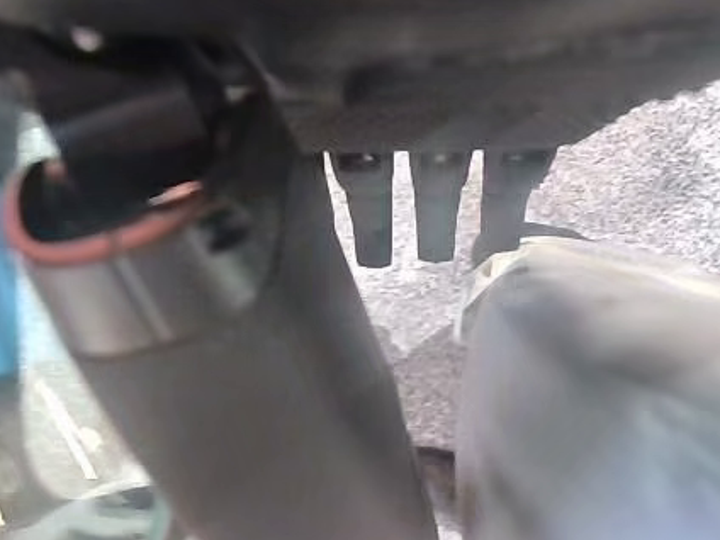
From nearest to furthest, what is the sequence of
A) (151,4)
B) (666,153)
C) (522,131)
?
(151,4), (522,131), (666,153)

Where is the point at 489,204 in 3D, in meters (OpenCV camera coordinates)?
(0.032, -0.016, 0.125)

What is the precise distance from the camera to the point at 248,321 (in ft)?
0.206

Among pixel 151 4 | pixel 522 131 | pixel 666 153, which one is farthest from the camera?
pixel 666 153

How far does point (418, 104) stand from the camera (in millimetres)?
65

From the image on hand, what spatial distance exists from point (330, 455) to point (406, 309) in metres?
0.478

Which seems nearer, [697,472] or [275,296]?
[275,296]

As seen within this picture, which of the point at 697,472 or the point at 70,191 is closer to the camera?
the point at 70,191

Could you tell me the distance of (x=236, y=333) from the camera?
0.062m

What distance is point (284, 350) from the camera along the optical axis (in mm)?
67

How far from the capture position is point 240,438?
0.074 metres

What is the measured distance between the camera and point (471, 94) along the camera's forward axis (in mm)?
62

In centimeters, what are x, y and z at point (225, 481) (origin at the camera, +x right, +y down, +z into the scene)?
(-2.0, 3.2, 7.8)

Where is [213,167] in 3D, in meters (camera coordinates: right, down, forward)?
(-0.016, -0.011, 0.059)

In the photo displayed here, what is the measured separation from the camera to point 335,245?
0.246 feet

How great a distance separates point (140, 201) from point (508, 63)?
44 mm

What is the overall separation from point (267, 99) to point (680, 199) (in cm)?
49.0

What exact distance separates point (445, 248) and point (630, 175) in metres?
0.396

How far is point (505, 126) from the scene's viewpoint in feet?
0.234

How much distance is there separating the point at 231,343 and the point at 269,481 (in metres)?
0.030

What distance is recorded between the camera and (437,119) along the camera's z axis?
0.069 m

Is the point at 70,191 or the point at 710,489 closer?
the point at 70,191
